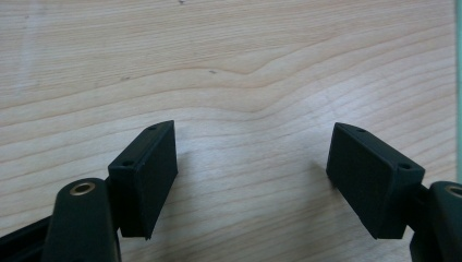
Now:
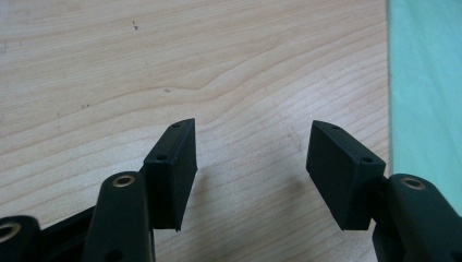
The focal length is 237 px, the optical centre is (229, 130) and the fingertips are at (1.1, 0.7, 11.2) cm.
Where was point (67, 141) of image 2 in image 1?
[104, 113]
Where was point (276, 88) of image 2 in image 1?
[331, 83]
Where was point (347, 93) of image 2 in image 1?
[409, 96]
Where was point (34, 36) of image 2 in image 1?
[75, 0]
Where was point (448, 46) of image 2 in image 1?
out of view
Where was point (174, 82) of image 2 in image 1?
[221, 64]
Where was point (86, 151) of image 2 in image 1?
[124, 126]
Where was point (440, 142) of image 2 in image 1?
out of view
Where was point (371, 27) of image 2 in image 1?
[437, 28]
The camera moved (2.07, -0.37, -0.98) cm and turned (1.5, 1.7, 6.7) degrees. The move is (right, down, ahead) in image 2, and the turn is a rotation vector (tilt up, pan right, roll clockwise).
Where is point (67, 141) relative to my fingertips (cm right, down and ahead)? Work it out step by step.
Same point in image 1: (104, 113)
Lens distortion: small
Corrected for the turn = (104, 113) rotated by (-1.5, -1.7, -6.7) degrees = (94, 134)
Disparity in x = 94 - 67 = 27 px
Pixels from centre = 94 - 229 = -135 px
Depth = (focal length * move right - pixels from centre * move ahead) / disparity = (237 * 2.07 - (-135) * (-0.98)) / 27 = (490.59 - 132.3) / 27 = 358.29 / 27 = 13.3 cm
Right of the camera ~ -9.3 cm
Down from the camera ~ 0.6 cm
Offset = (right, down, depth) - fingertips = (-9.3, 0.6, 13.3) - (1.1, 0.7, 11.2) = (-10.4, -0.1, 2.1) cm
Between the fingers? no
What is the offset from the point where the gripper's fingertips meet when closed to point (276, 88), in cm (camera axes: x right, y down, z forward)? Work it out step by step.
Same point in image 1: (331, 83)
Lens distortion: small
Corrected for the turn = (331, 83) rotated by (-1.5, -1.7, -6.7) degrees = (317, 79)
Disparity in x = 317 - 276 = 41 px
Pixels from centre = 317 - 229 = 88 px
Depth = (focal length * move right - pixels from centre * move ahead) / disparity = (237 * 2.07 - 88 * (-0.98)) / 41 = (490.59 - (-86.24)) / 41 = 576.83 / 41 = 14.1 cm
Right of the camera = (x - centre x) * depth / focal length = (276 - 229) * 14.1 / 237 = 2.8 cm
Down from the camera = (y - centre y) * depth / focal length = (88 - 130) * 14.1 / 237 = -2.5 cm
Offset = (right, down, depth) - fingertips = (2.8, -2.5, 14.1) - (1.1, 0.7, 11.2) = (1.7, -3.2, 2.9) cm
Between the fingers? no
